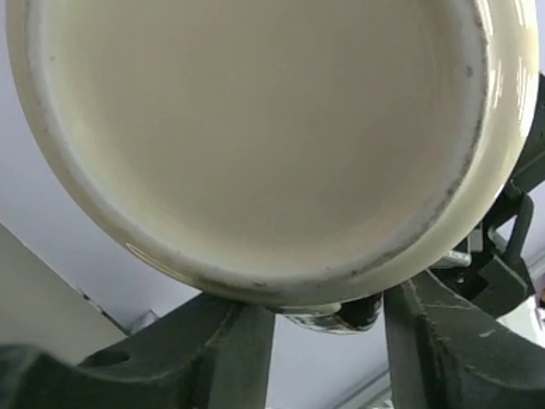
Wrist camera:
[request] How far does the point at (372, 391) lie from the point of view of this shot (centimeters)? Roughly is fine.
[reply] 78 centimeters
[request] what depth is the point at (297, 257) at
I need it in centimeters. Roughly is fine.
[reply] 10 centimeters
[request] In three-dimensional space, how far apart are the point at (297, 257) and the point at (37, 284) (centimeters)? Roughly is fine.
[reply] 56 centimeters
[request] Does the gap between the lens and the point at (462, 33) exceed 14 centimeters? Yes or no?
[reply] no
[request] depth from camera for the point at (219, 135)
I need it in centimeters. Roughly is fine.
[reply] 10 centimeters
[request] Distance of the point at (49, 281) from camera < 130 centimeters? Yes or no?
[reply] yes
